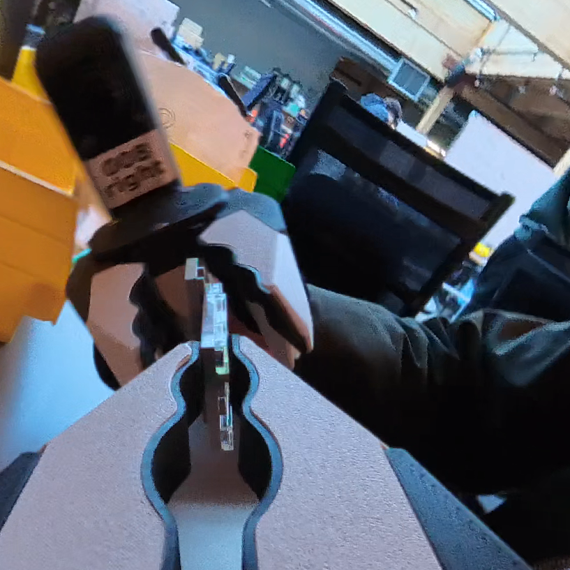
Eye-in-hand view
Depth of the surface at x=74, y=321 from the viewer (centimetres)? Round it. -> 39 centimetres, roughly.
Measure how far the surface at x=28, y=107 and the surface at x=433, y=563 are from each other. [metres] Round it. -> Straight line: 0.47 metres.
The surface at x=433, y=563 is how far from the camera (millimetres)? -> The camera is 72 millimetres from the surface at x=433, y=563.
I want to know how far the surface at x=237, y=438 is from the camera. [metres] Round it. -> The surface at x=237, y=438 sits about 0.36 metres away.
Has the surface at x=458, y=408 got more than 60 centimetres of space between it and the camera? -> nope
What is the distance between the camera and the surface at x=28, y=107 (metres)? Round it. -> Close to 0.45 metres.
